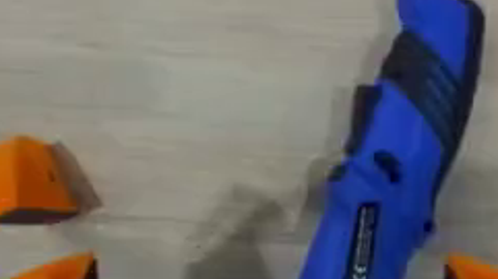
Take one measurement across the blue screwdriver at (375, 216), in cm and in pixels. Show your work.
Physical span ~ 5.0 cm
Endpoints: (328, 201), (428, 233)
Span in the image = sqrt((428 - 328)**2 + (233 - 201)**2) = 105 px
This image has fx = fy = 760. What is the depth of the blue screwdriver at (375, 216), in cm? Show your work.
Depth = focal length * physical span / span in the image = 760 * 5.0 / 105 = 36.2 cm
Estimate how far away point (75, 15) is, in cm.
39.4
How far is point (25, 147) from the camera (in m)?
0.349
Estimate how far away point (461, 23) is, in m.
0.352
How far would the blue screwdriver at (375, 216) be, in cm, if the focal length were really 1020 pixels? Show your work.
Depth = focal length * physical span / span in the image = 1020 * 5.0 / 105 = 48.6 cm
